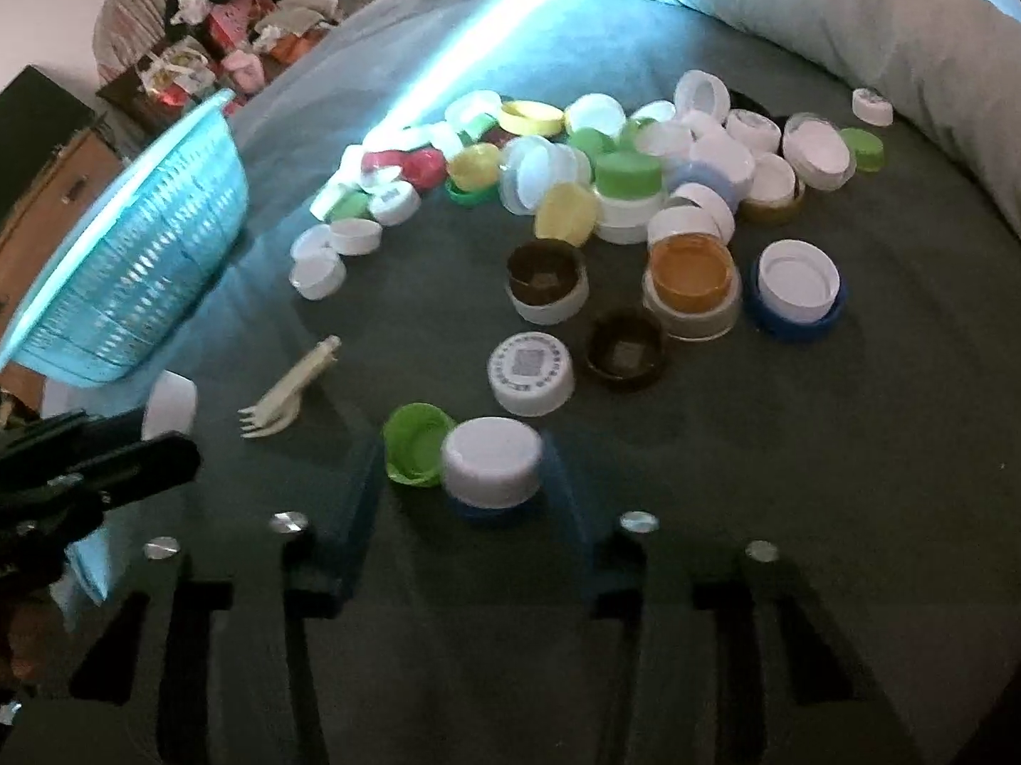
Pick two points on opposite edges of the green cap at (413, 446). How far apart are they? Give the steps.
Actual size ≈ 3.0 cm
Endpoints: (403, 484), (425, 403)
Size in pixels = √((425 − 403)² + (484 − 403)²) = 84 px
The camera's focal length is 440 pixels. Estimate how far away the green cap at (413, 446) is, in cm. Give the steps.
Depth = focal length × actual size / size in pixels = 440 × 3.0 / 84 = 15.7 cm
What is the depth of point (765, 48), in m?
0.218
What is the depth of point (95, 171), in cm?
92.0
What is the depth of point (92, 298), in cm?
21.5
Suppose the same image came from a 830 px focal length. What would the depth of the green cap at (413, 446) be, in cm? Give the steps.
Depth = focal length × actual size / size in pixels = 830 × 3.0 / 84 = 29.6 cm
